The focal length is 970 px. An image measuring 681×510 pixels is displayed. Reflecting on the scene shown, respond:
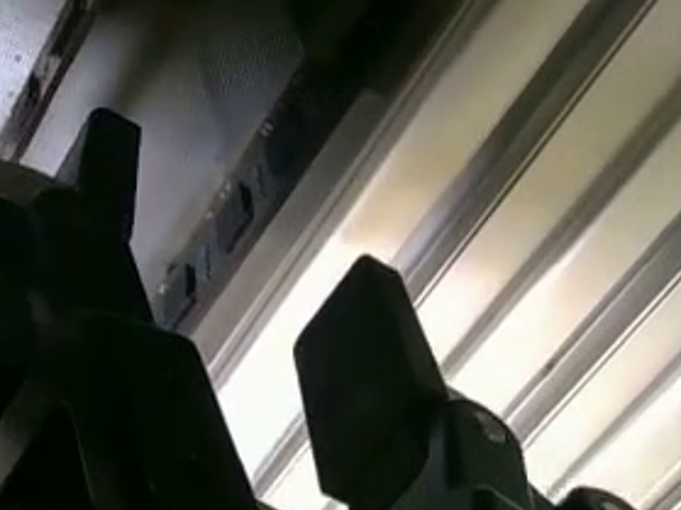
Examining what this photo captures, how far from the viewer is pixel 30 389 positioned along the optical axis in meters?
0.093

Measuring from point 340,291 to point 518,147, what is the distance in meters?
0.049

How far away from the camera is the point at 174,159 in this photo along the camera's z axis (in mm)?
161

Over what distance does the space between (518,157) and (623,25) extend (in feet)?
0.090

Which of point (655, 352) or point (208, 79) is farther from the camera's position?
point (655, 352)

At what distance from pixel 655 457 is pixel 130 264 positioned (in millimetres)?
144

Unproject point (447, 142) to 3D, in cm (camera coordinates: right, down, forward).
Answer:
(1.8, -2.0, 17.4)

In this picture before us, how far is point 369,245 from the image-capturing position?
18.2 centimetres

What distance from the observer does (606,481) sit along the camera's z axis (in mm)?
217

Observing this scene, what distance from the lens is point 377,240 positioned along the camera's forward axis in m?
0.182

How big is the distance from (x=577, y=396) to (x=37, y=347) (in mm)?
136

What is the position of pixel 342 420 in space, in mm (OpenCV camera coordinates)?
(0, 22, 131)

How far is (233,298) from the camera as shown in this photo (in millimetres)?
182

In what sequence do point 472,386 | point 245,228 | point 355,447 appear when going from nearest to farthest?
point 355,447, point 245,228, point 472,386

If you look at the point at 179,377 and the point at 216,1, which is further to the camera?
the point at 216,1

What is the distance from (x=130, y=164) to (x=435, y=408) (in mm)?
51

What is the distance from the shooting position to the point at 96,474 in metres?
0.080

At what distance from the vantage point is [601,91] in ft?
0.569

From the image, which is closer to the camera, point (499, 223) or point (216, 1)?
point (216, 1)

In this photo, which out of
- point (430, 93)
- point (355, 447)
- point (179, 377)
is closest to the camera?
point (179, 377)

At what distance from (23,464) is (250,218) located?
0.065 meters

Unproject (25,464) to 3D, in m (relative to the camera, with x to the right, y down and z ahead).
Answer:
(-0.030, 0.020, 0.089)

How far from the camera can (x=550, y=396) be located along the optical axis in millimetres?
204
